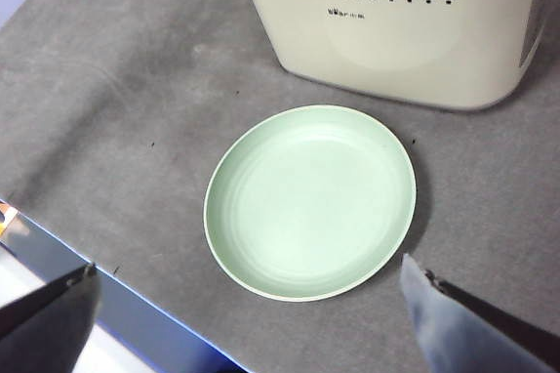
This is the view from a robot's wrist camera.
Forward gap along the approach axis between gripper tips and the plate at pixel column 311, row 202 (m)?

0.277

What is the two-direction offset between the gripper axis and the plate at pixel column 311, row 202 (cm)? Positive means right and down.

[+5.5, +9.3]

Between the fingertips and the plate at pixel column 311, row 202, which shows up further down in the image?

the fingertips

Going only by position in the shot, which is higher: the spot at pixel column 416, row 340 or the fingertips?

the fingertips

